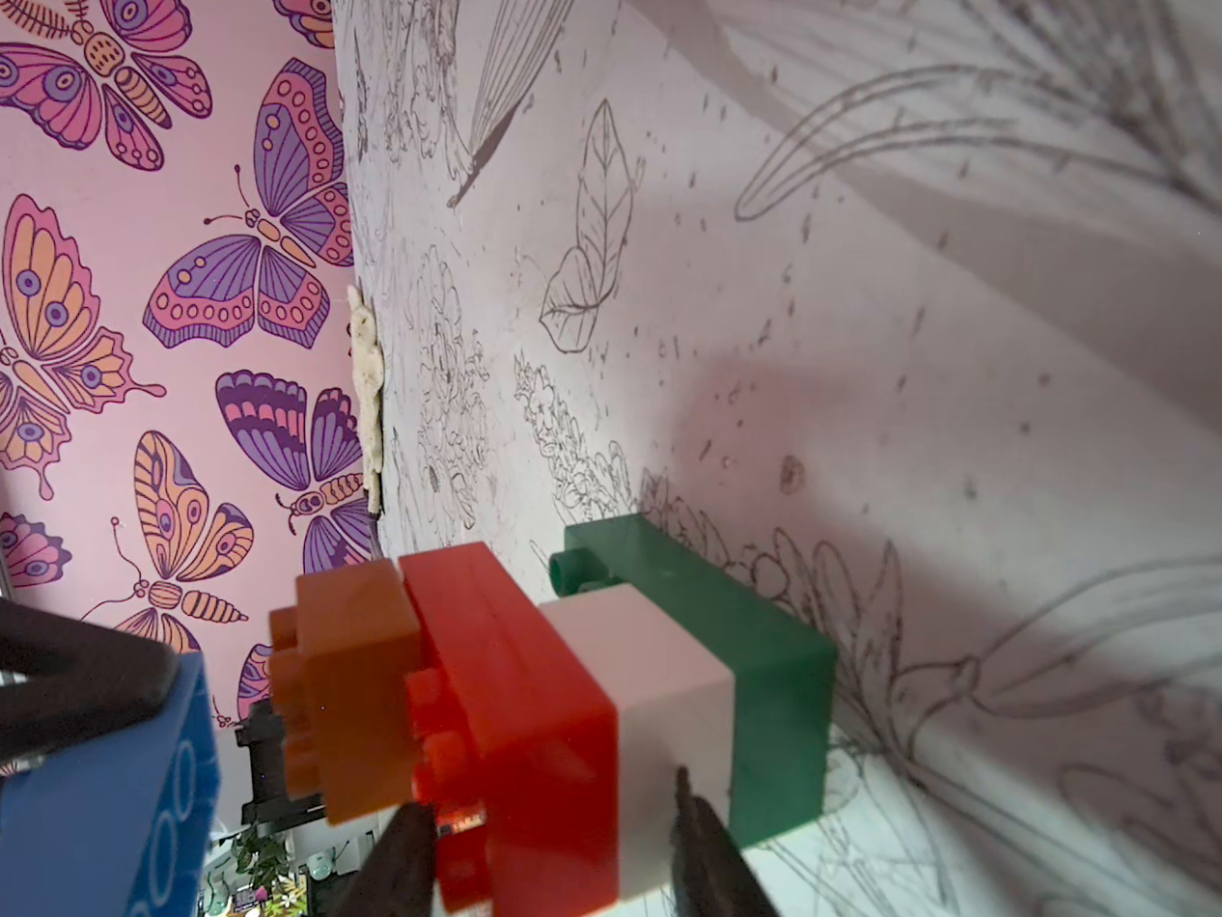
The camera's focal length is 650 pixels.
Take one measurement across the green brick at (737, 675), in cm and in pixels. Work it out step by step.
True size ≈ 6.5 cm
Endpoints: (621, 516), (824, 795)
Size in pixels = √((824 - 621)² + (795 - 516)²) = 345 px
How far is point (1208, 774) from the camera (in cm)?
6.0
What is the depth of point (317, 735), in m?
0.107
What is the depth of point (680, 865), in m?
0.091
